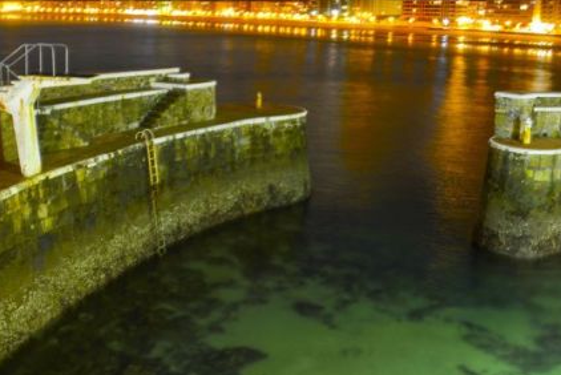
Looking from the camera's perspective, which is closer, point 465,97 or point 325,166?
point 325,166

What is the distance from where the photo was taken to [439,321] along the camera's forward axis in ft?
47.0

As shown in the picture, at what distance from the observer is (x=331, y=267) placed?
16586mm

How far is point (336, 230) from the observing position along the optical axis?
19.1 meters

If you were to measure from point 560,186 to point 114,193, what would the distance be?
1049cm

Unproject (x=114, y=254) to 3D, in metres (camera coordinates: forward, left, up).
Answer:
(14.77, 3.65, -1.48)

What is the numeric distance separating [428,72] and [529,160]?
174ft

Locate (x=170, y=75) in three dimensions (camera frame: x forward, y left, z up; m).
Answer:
(19.75, 3.26, 3.34)

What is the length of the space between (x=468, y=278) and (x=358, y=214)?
507cm

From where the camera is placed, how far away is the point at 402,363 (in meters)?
12.7

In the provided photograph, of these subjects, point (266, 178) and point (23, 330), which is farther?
point (266, 178)

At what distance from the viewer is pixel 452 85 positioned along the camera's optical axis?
57301mm

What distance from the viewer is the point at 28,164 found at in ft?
40.6

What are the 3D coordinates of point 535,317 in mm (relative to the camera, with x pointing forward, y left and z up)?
(14618, -5254, -2668)

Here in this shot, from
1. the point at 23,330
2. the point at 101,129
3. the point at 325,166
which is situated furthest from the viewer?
the point at 325,166

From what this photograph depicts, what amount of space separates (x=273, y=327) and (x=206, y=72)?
51.2 m

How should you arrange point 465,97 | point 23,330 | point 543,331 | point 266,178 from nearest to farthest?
point 23,330
point 543,331
point 266,178
point 465,97

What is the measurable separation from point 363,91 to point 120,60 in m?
34.3

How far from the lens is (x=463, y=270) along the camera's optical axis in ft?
55.1

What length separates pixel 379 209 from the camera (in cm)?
2142

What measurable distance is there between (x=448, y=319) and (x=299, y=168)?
772cm

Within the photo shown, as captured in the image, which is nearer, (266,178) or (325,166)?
(266,178)

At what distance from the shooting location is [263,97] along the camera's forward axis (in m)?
46.4
